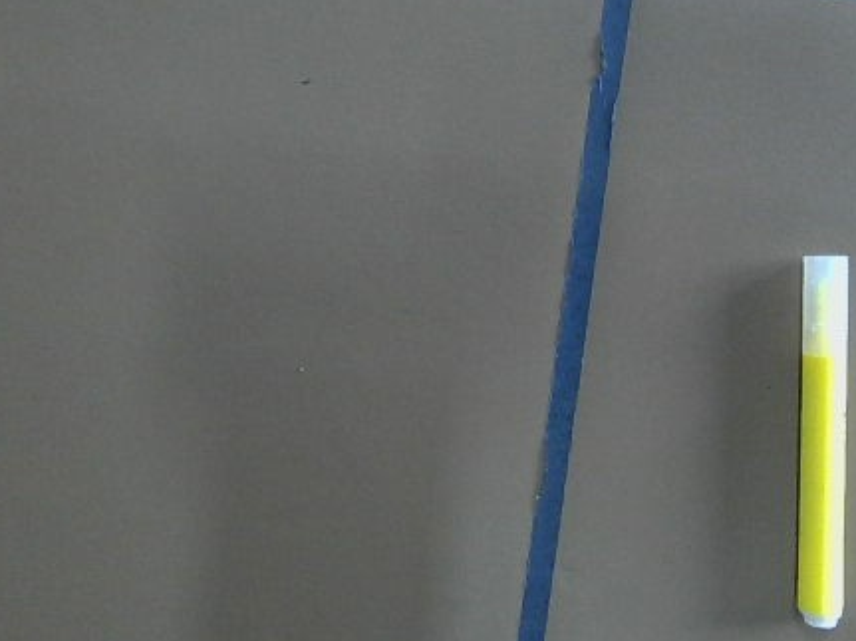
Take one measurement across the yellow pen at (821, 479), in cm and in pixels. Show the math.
True size ~ 13.4 cm
Edge pixels: (819, 628), (826, 257)
Size in pixels = sqrt((826 - 819)**2 + (628 - 257)**2) = 371 px
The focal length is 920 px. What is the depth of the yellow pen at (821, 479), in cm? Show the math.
Distance = focal length * true size / size in pixels = 920 * 13.4 / 371 = 33.2 cm
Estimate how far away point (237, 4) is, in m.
0.34
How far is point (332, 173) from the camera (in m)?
0.34
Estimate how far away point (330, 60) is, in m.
0.34
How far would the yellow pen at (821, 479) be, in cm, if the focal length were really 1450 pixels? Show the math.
Distance = focal length * true size / size in pixels = 1450 * 13.4 / 371 = 52.4 cm
